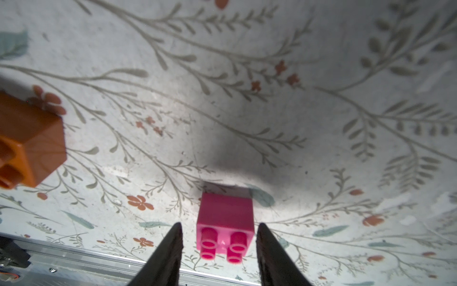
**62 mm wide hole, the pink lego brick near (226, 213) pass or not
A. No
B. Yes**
B

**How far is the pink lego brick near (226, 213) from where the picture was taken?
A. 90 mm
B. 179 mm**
A

